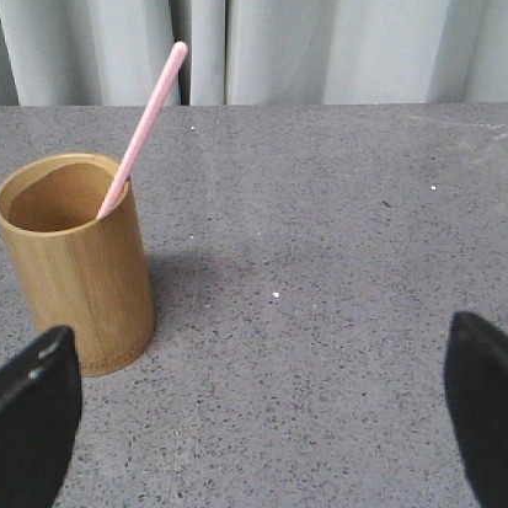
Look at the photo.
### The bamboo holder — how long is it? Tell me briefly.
14.8 centimeters or so.

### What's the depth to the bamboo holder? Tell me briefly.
About 34.6 centimeters.

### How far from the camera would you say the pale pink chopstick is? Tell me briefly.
Close to 35.4 centimeters.

